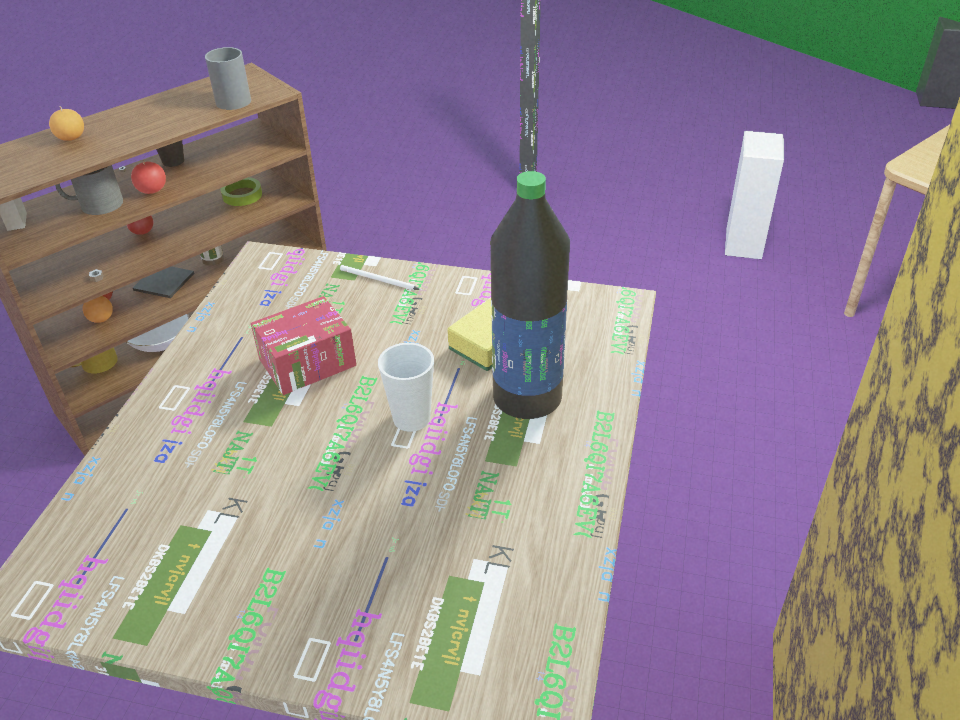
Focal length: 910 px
How far is the pen at pixel 379,278 from where the picture was taken in feet? Tell me briefly. It's roughly 4.4 ft from the lens.
Does the camera see the bottle at pixel 529,303 from a shorter distance than the spot at pixel 50,342? Yes.
How do the spot at pixel 784,502 and the cup at pixel 408,391 compare, which is closer to the camera? Tell me briefly. The cup at pixel 408,391, by the look of it.
Is the spot at pixel 811,203 nearer to the camera than the box at pixel 304,344, or the other way round? Tell me briefly. That would be the box at pixel 304,344.
How far off is the spot at pixel 732,517 from whoever took this picture in feet? Tell me briefly. I'd say 6.6 ft.
How far does the camera sit from the spot at pixel 299,282 in feet? Tell me briefly. Approximately 4.4 ft.
Distance between the pen at pixel 379,278 and the box at pixel 304,344 please
Give it in feet. Tell me briefly. Around 0.8 ft, point to point.
The spot at pixel 869,326 is how far from the camera in feet? Tell me briefly. Close to 8.2 ft.
